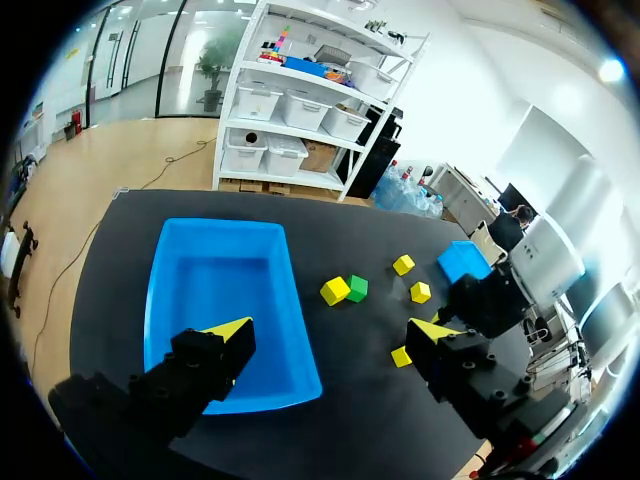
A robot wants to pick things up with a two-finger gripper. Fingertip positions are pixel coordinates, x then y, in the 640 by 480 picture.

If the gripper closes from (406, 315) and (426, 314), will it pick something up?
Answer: No

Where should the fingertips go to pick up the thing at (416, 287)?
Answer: [[407, 289], [427, 301]]

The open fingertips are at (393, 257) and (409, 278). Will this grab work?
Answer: Yes

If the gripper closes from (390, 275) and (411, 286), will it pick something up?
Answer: No

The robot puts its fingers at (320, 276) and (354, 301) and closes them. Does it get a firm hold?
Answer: No

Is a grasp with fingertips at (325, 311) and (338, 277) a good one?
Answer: Yes

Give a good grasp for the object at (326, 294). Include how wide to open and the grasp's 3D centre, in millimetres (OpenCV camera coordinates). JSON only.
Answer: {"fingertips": [[322, 279], [344, 307]], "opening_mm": 58, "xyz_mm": [5, 78, 328]}

